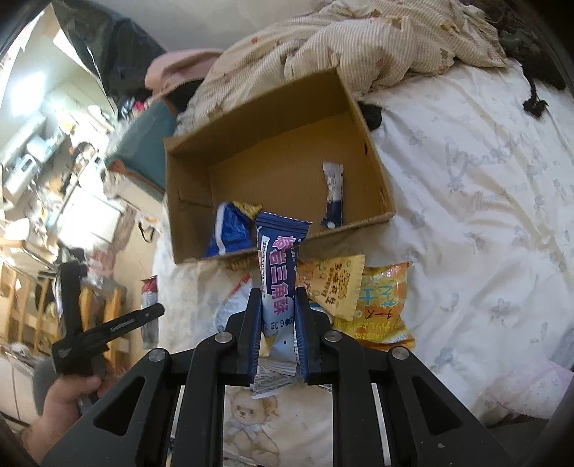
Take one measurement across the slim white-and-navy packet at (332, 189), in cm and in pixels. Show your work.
Real size ≈ 9.1 cm
Edges: (332, 229), (333, 162)
Size in pixels = √((333 - 332)² + (229 - 162)²) = 67 px
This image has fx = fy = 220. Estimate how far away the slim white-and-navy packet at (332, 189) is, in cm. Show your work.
Depth = focal length × real size / size in pixels = 220 × 9.1 / 67 = 29.9 cm
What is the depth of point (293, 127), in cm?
31.2
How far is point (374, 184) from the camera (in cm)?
26.1
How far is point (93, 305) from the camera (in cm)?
124.1
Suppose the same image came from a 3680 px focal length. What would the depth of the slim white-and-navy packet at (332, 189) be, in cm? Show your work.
Depth = focal length × real size / size in pixels = 3680 × 9.1 / 67 = 499.8 cm
